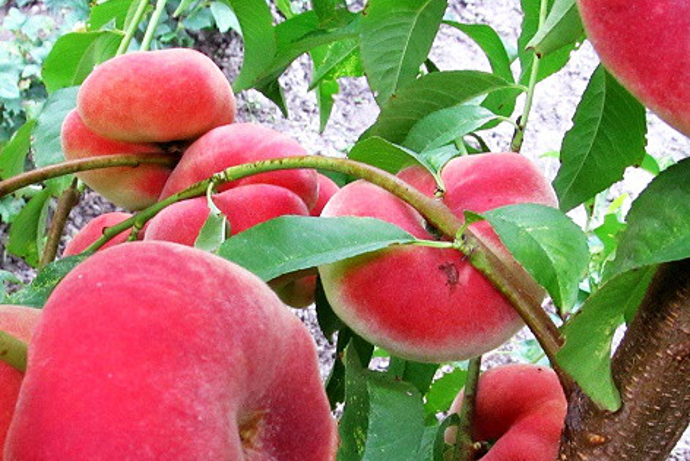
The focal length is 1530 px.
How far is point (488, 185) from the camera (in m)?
0.483
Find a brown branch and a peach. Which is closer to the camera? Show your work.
Brown branch: pixel (646, 411), depth ≈ 41.5 cm
Peach: pixel (431, 277), depth ≈ 45.7 cm
Comparison: 41.5 < 45.7
Closer to the camera: brown branch
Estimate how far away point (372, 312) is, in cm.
46.5
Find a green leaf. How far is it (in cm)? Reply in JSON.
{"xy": [307, 242], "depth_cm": 42.3}
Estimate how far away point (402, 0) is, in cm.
55.6
